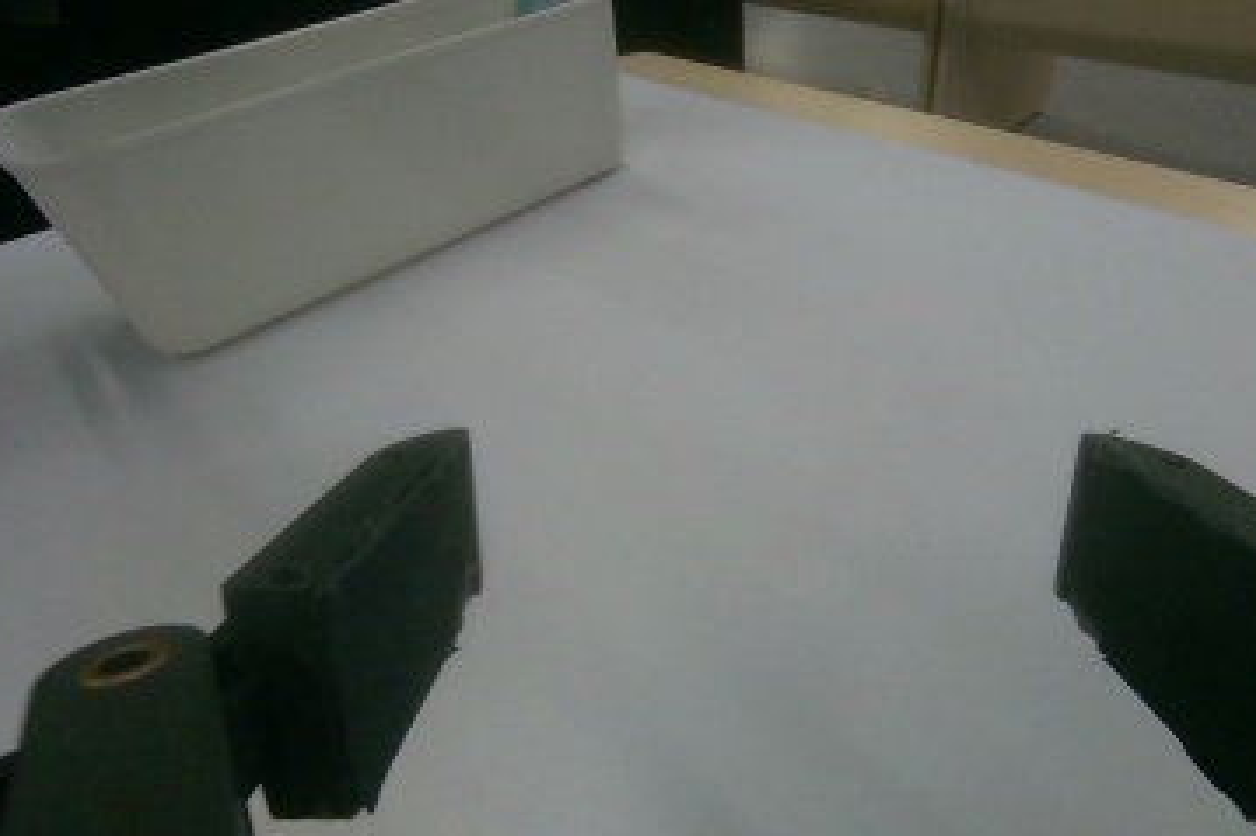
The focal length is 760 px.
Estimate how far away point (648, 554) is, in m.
0.237
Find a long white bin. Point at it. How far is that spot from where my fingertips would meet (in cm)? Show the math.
Where the fingertips would meet: at (758, 463), depth: about 11.2 cm
Long white bin: at (250, 173), depth: about 31.6 cm
Forward = object depth - fingertip depth = 31.6 - 11.2 = 20.4 cm
Right of the fingertips: about -19.6 cm
Down from the fingertips: about -11.0 cm
Total distance = sqrt(forward^2 + right^2 + down^2) = sqrt(20.4^2 + (-19.6)^2 + (-11.0)^2) = 30.4 cm
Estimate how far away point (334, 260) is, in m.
0.356
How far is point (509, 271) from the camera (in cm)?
37.2
